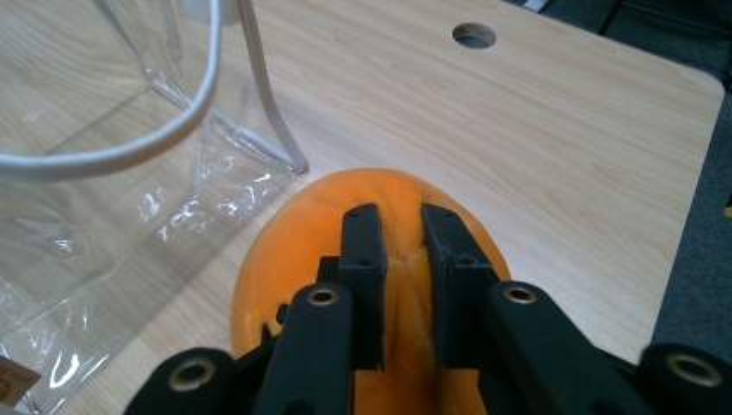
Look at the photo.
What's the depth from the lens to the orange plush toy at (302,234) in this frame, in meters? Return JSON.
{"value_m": 0.126}
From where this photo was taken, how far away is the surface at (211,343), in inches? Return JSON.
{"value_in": 9.8}
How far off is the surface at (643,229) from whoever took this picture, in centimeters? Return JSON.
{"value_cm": 29.7}
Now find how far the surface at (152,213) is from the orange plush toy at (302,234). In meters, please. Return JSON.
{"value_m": 0.232}
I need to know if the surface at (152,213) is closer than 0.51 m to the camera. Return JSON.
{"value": true}
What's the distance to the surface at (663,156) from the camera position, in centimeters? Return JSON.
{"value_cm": 33.6}
